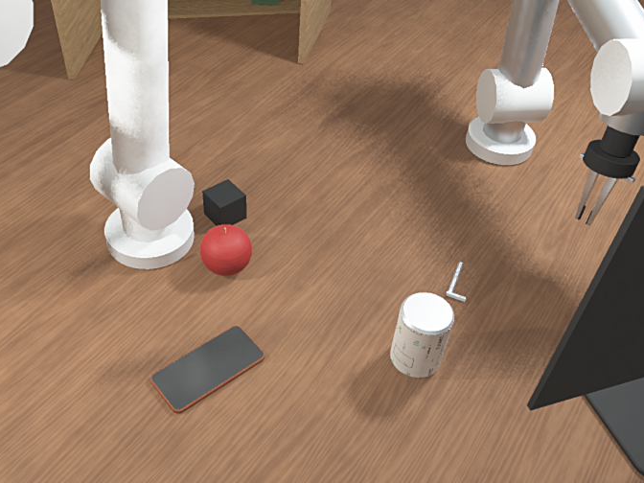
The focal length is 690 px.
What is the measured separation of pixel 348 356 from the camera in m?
1.02

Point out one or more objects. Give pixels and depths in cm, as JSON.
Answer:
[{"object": "cube", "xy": [224, 203], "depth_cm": 115.2}, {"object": "phone", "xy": [206, 369], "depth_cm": 97.3}, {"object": "can", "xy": [422, 334], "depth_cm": 92.4}, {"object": "hex key", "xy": [453, 285], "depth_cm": 112.0}]

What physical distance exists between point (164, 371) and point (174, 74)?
0.79 m

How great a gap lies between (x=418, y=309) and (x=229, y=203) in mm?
387

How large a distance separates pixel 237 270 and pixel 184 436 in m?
0.28

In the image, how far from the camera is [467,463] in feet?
2.98

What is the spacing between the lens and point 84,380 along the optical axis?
95.5 centimetres

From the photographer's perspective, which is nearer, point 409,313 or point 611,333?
point 611,333

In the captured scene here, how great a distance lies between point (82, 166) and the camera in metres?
1.28

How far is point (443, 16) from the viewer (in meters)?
1.79

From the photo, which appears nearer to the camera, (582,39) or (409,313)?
(409,313)

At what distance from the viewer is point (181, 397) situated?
3.079 feet

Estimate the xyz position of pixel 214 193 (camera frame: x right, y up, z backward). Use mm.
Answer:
(-184, 83, -1169)

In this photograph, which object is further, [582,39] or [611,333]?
[582,39]

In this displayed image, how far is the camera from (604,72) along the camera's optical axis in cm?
96.4

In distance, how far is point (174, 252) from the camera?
110.5cm

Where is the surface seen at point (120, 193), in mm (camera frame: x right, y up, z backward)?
(-301, 72, -1018)

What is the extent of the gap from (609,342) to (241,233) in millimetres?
560
